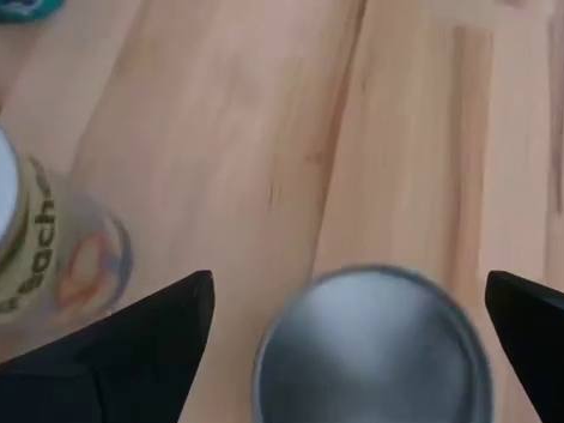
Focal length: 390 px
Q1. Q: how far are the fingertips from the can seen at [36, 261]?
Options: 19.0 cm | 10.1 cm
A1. 10.1 cm

